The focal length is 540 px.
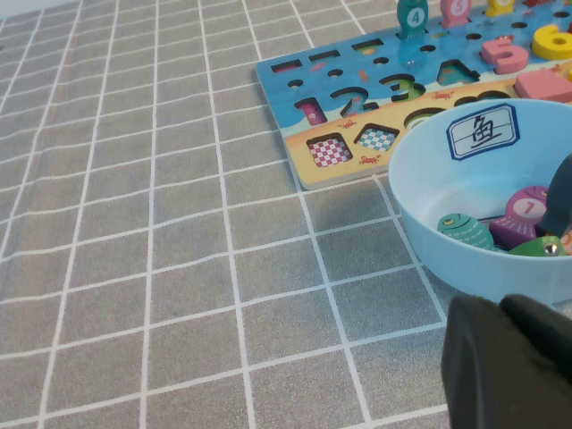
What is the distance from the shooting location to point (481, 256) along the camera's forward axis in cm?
23.5

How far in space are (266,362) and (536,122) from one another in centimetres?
19.8

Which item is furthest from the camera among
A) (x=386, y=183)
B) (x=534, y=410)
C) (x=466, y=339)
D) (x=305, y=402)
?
(x=386, y=183)

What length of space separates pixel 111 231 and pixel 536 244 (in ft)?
0.858

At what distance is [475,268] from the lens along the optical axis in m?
0.243

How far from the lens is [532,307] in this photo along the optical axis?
10.6 centimetres

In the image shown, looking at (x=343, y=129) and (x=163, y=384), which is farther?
(x=343, y=129)

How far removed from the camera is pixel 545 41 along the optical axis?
0.430 metres

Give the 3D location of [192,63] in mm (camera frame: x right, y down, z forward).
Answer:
(-95, -159, 549)

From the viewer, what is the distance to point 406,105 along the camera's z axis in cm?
41.1

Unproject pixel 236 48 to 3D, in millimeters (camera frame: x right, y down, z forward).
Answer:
(-52, -176, 555)

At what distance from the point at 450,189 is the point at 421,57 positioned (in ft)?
0.598

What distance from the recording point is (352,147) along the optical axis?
15.11 inches

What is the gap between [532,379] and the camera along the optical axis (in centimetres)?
7.8

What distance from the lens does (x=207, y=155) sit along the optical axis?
1.370 ft

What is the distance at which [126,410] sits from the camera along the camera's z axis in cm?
26.4

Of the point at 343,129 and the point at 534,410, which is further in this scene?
the point at 343,129

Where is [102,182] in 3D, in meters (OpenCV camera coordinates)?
(-0.141, -0.029, 0.416)

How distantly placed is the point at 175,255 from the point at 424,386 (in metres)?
0.171

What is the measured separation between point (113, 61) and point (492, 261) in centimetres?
48.8

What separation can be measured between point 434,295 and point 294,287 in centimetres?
7.5

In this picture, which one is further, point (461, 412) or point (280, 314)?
point (280, 314)

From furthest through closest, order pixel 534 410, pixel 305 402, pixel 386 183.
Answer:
pixel 386 183, pixel 305 402, pixel 534 410
